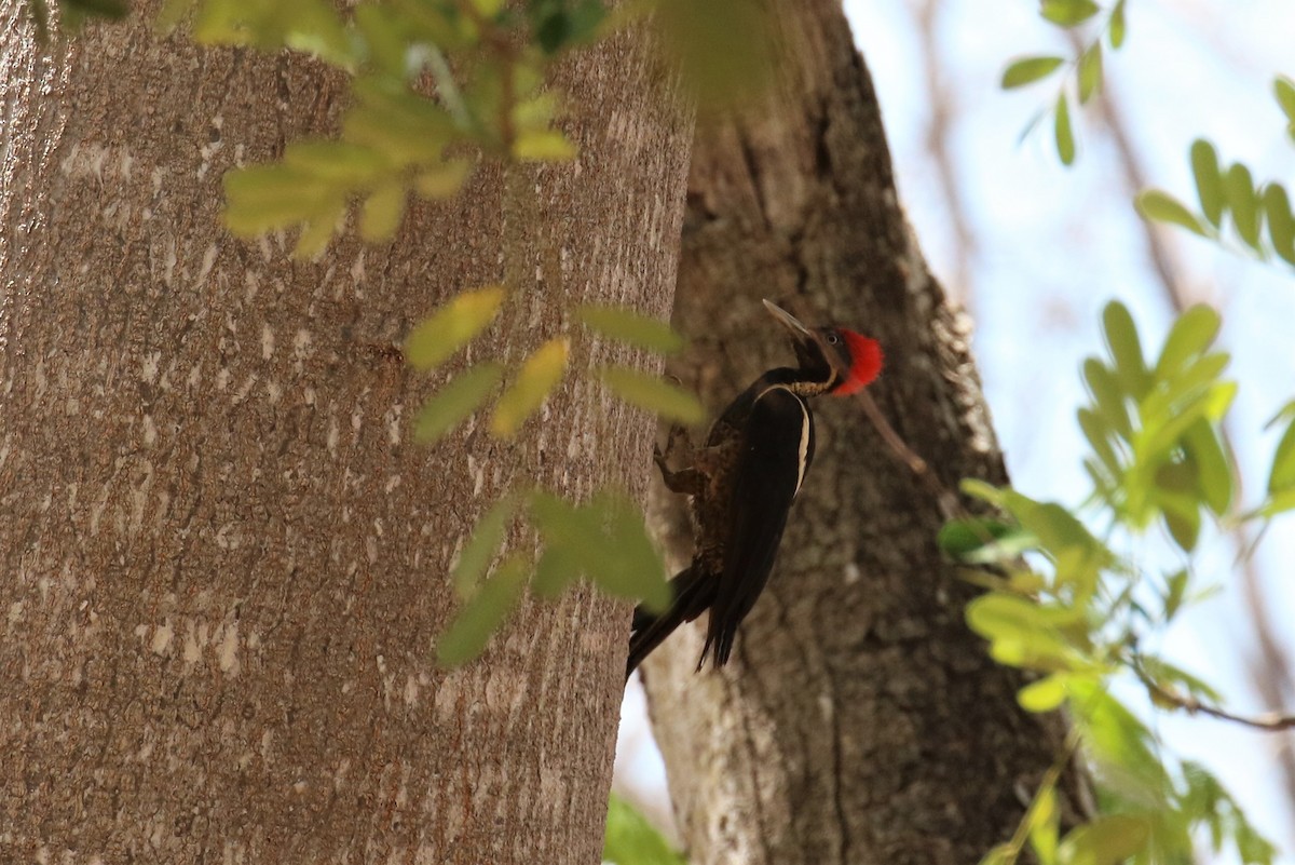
(1) What would you say the width of the woodpecker is?
Solution: Just about 0.09 metres.
(2) How far is the woodpecker from where the picture was taken?
Solution: Roughly 1.42 metres.
